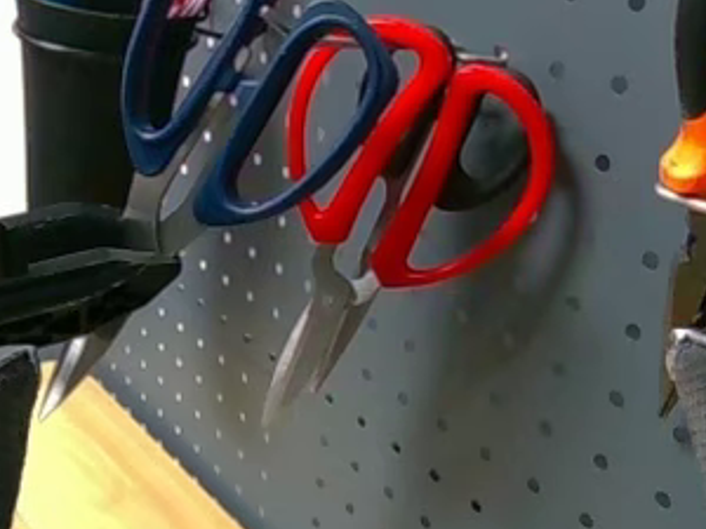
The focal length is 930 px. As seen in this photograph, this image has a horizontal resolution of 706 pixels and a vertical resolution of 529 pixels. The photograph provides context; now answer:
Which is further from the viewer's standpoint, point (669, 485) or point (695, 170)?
point (669, 485)

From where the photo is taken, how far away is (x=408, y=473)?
1.385ft

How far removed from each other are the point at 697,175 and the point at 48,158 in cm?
29.8

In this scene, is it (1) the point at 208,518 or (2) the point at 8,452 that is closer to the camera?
(2) the point at 8,452

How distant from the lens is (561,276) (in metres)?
0.33

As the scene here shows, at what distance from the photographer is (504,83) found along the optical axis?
30.5cm

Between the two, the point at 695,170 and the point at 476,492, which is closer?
the point at 695,170

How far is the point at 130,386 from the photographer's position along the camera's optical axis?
2.137ft

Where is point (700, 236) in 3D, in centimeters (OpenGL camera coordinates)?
(9.6, 0.8, -26.8)

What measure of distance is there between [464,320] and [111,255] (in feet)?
0.48

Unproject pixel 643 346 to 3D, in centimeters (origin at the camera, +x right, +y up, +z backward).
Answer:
(9.2, -2.6, -30.5)

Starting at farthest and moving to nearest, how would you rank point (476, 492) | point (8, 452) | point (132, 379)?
1. point (132, 379)
2. point (476, 492)
3. point (8, 452)

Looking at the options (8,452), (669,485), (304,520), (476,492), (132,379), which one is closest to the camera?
(8,452)

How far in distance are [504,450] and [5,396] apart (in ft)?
0.98

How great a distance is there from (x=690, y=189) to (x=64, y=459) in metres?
0.43

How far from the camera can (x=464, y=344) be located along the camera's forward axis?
1.224ft

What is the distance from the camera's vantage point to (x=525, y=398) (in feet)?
1.16

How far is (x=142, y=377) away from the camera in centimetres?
63.6

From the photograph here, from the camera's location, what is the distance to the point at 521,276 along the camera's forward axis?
1.115 ft

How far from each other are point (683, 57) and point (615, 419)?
0.435 ft

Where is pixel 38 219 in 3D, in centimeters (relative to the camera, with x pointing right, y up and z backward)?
(-9.6, 1.4, -28.0)

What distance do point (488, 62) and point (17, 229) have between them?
16.4 cm

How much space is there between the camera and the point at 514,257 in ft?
1.12
